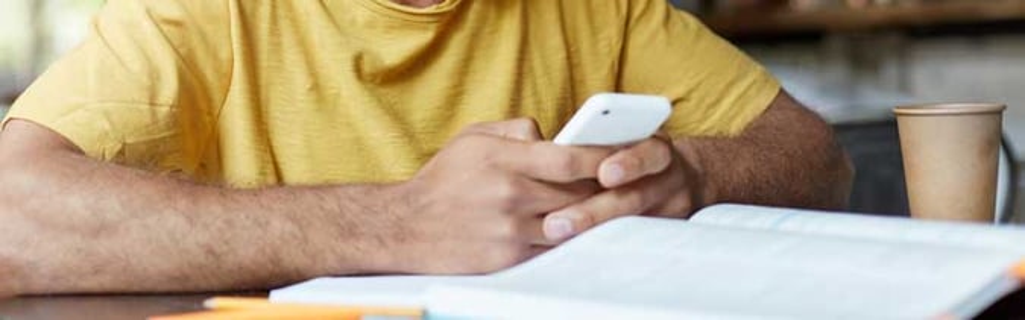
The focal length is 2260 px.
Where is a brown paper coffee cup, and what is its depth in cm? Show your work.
Position in the image: (951, 160)
Edge pixels: (946, 103), (957, 219)
Size in pixels = √((957 − 946)² + (219 − 103)²) = 117 px
Real size ≈ 9.8 cm
Distance = focal length × real size / size in pixels = 2260 × 9.8 / 117 = 189.3 cm
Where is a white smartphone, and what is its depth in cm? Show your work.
Position in the image: (615, 120)
Edge pixels: (556, 135), (671, 106)
Size in pixels = √((671 − 556)² + (135 − 106)²) = 119 px
Real size ≈ 9.5 cm
Distance = focal length × real size / size in pixels = 2260 × 9.5 / 119 = 180.4 cm
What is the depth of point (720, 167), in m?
2.097
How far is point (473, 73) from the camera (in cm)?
233.5
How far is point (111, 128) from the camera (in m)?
2.043
